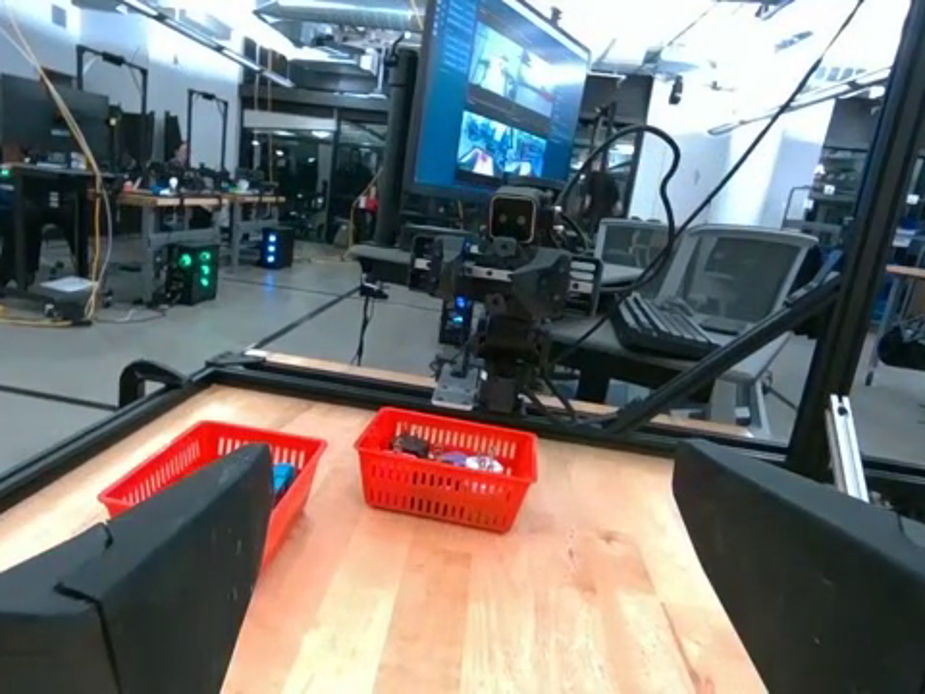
**Question:** gap between jaw tips and the red basket seen at (x=411, y=484)? Give it in mm. No need to be exact.
**Answer:** 424

